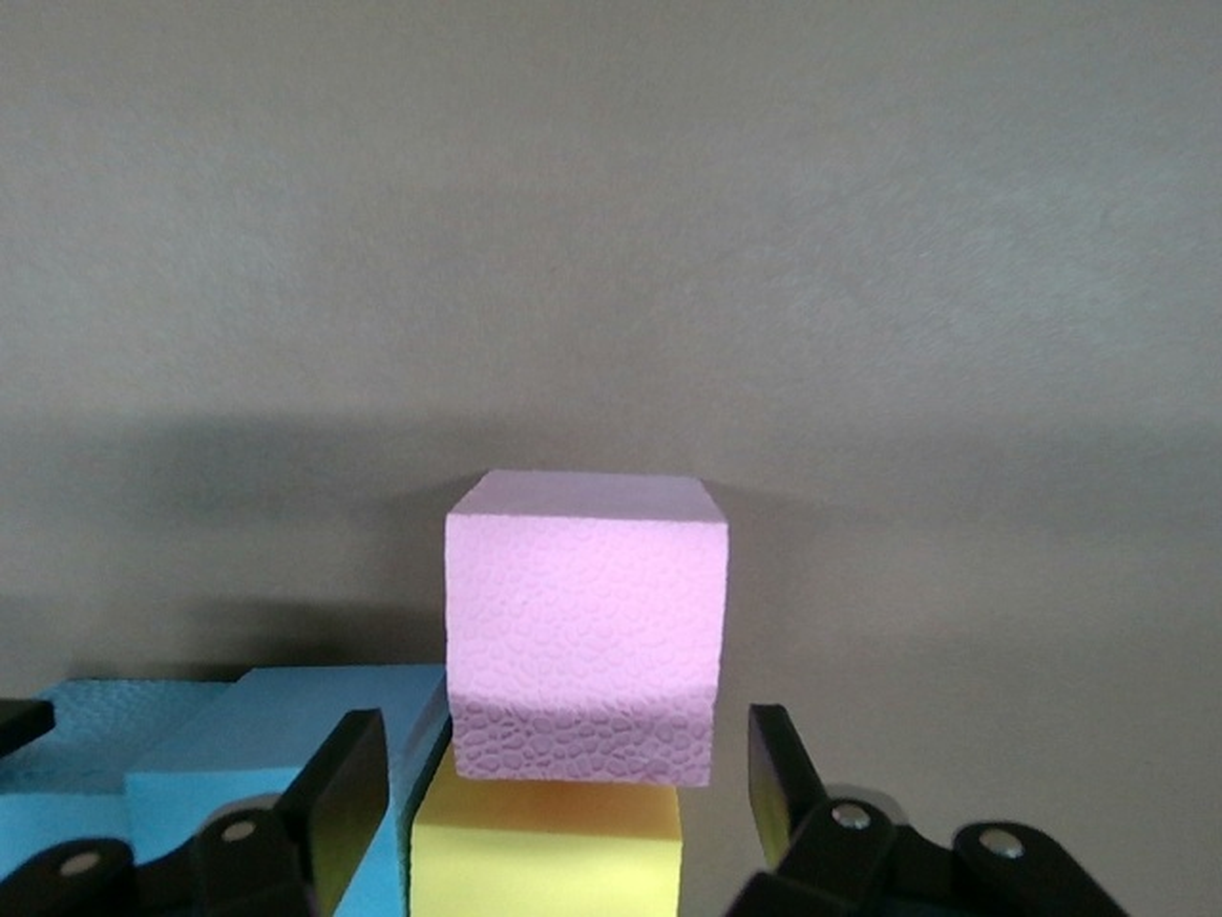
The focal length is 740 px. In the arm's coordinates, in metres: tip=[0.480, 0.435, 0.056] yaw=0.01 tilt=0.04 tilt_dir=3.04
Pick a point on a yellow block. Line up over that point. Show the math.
Yellow block: pixel (503, 849)
Spot straight below the gripper: (566, 730)
Gap right in the picture ~ -0.015 m
Gap up in the picture ~ -0.027 m
Picture right, in the arm's axes = (cos(yaw), sin(yaw)) = (cos(0.01), sin(0.01)) = (1.000, 0.010)
Picture up, in the arm's axes = (-sin(yaw), cos(yaw)) = (-0.010, 1.000)
Move = gap right * picture right + gap up * picture up = -0.015 * (1.000, 0.010) + (-0.027) * (-0.010, 1.000) = (-0.015, -0.027) m
New position = tip + move = (0.480, 0.435) + (-0.015, -0.027) = (0.465, 0.408) m
Length of the move = sqrt((-0.015)**2 + (-0.027)**2) = 0.031 m
Already lined up (within 0.02 m)? 0.031 >= 0.02, so no
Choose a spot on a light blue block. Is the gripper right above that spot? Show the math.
Light blue block: pixel (243, 749)
Spot straight below the gripper: (566, 730)
Gap right in the picture ~ -0.078 m
Gap up in the picture ~ -0.009 m
Picture right, in the arm's axes = (cos(yaw), sin(yaw)) = (cos(0.01), sin(0.01)) = (1.000, 0.010)
Picture up, in the arm's axes = (-sin(yaw), cos(yaw)) = (-0.010, 1.000)
Move = gap right * picture right + gap up * picture up = -0.078 * (1.000, 0.010) + (-0.009) * (-0.010, 1.000) = (-0.078, -0.010) m
New position = tip + move = (0.480, 0.435) + (-0.078, -0.010) = (0.402, 0.425) m
Length of the move = sqrt((-0.078)**2 + (-0.010)**2) = 0.079 m
Lined up (within 0.02 m)? 0.079 >= 0.02, so no
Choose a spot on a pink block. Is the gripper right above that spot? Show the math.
Pink block: pixel (583, 577)
Spot straight below the gripper: (566, 730)
Gap right in the picture ~ 0.004 m
Gap up in the picture ~ 0.036 m
Picture right, in the arm's axes = (cos(yaw), sin(yaw)) = (cos(0.01), sin(0.01)) = (1.000, 0.010)
Picture up, in the arm's axes = (-sin(yaw), cos(yaw)) = (-0.010, 1.000)
Move = gap right * picture right + gap up * picture up = 0.004 * (1.000, 0.010) + 0.036 * (-0.010, 1.000) = (0.004, 0.036) m
New position = tip + move = (0.480, 0.435) + (0.004, 0.036) = (0.484, 0.471) m
Length of the move = sqrt(0.004**2 + 0.036**2) = 0.036 m
Lined up (within 0.02 m)? 0.036 >= 0.02, so no
